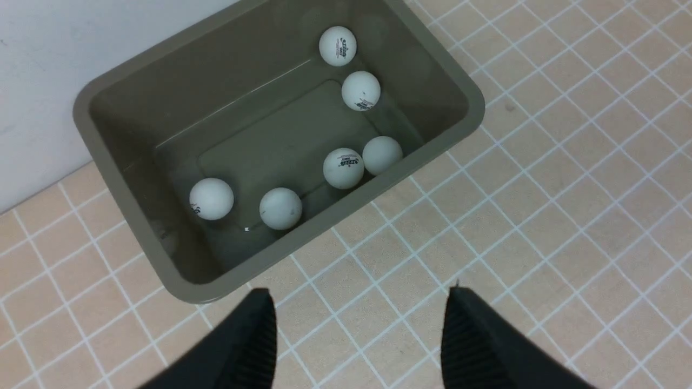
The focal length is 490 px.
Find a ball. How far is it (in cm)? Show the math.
Position in the image: (212, 198)
Endpoints: (196, 183), (226, 214)
Span in the image = √((226 - 196)² + (214 - 183)²) = 43 px
Actual span ≈ 3.9 cm
Distance = focal length · actual span / span in the image = 490 · 3.9 / 43 = 44.4 cm
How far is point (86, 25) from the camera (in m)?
0.386
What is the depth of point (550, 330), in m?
0.441
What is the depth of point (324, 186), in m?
0.488
